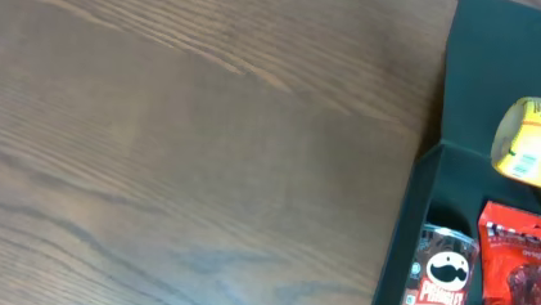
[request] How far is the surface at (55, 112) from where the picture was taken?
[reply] Roughly 0.49 m from the viewpoint.
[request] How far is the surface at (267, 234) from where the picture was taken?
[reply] Roughly 0.45 m from the viewpoint.
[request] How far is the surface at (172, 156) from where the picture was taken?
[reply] Roughly 0.47 m from the viewpoint.
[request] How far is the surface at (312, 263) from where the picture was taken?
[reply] Roughly 0.44 m from the viewpoint.
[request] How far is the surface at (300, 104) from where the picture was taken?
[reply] Roughly 0.49 m from the viewpoint.
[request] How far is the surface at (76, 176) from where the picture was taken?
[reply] Roughly 0.47 m from the viewpoint.
